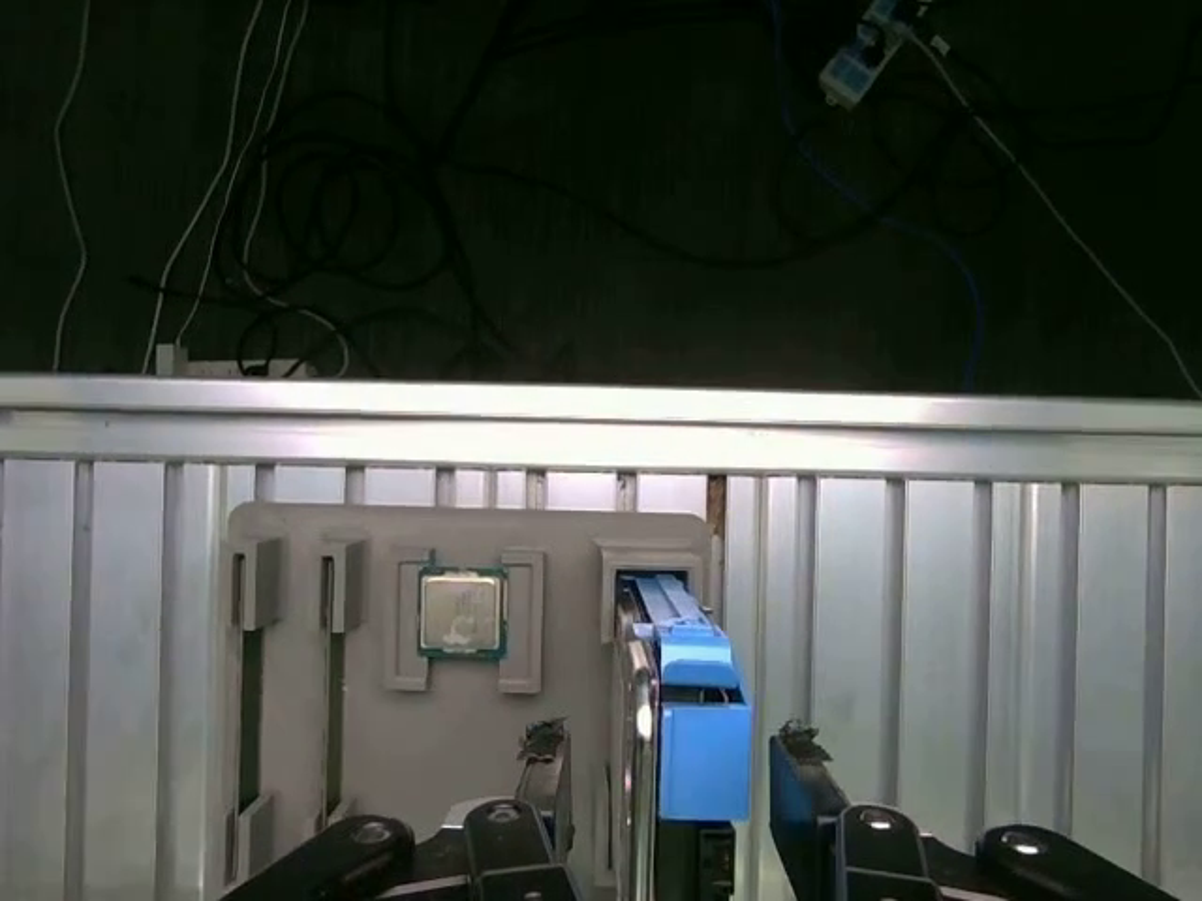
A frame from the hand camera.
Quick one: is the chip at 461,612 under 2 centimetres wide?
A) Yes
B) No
B
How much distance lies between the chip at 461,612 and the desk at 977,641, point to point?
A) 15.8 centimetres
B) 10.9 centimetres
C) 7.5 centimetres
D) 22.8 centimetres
D
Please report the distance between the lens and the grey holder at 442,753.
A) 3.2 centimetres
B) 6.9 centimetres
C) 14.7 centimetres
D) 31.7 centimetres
D
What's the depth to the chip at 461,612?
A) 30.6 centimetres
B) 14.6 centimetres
A
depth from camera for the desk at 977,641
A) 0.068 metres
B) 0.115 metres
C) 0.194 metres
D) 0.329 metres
D
